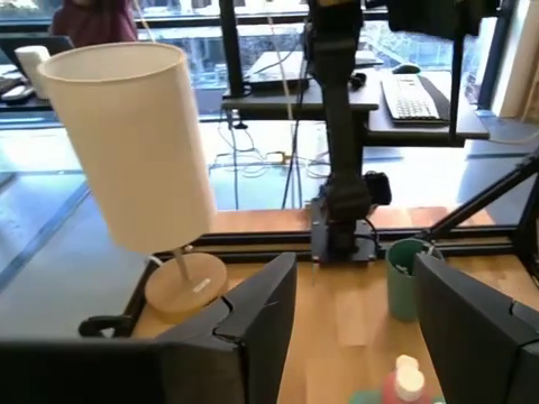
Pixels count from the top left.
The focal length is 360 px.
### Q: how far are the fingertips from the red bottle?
11.6 inches.

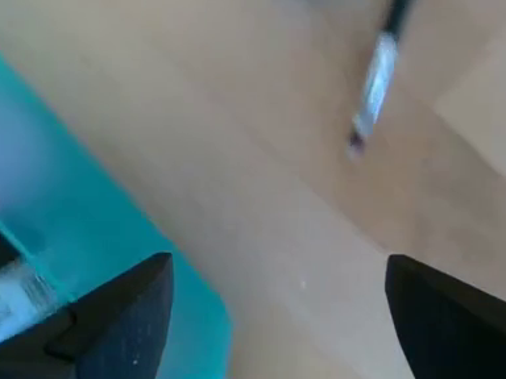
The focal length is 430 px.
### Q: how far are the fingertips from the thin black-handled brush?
2.9 inches.

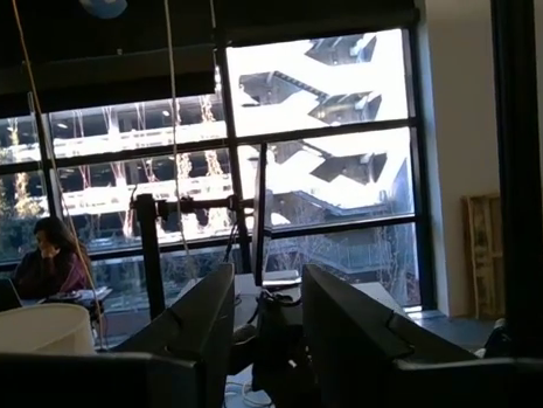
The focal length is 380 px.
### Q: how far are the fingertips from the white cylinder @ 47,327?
17.0 inches.

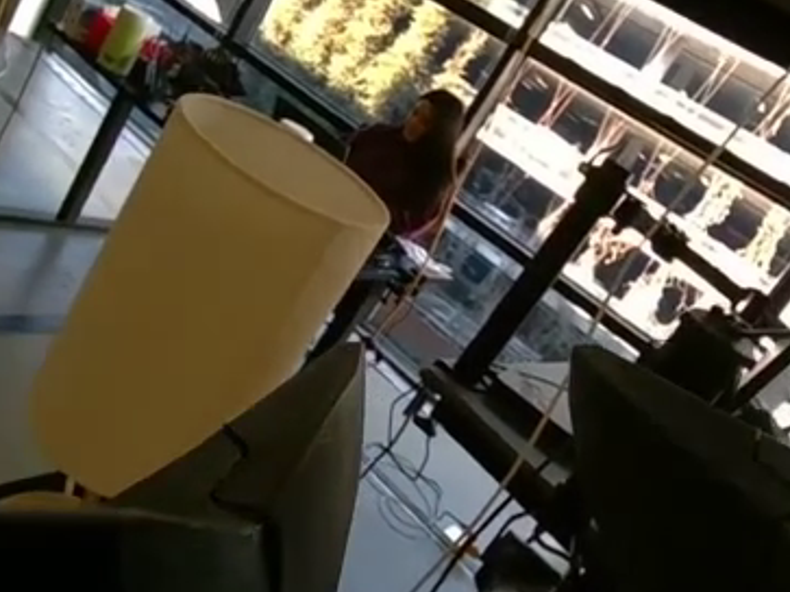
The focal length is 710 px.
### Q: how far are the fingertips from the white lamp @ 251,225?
12.2 inches.

